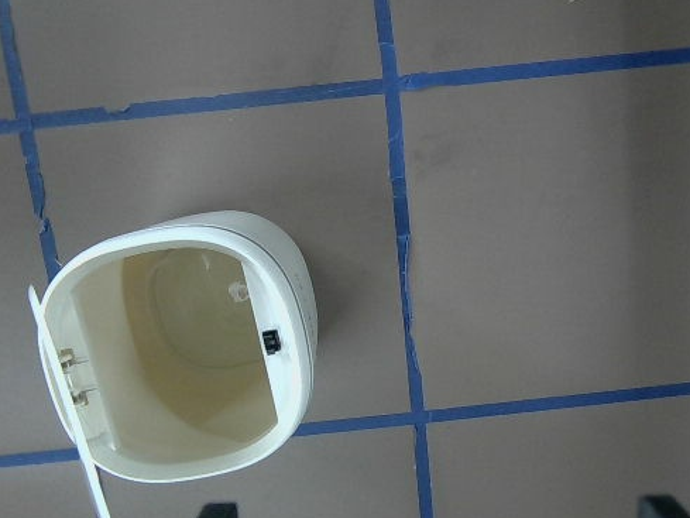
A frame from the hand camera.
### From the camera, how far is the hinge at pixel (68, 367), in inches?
approx. 13.0 in

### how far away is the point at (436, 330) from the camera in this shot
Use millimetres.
approx. 469 mm

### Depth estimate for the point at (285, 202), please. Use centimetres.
approx. 45.4 cm

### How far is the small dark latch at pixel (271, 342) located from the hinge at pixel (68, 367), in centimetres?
approx. 10.0 cm

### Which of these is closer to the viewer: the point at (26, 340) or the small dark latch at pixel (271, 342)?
the small dark latch at pixel (271, 342)

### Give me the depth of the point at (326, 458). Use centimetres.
approx. 49.0 cm

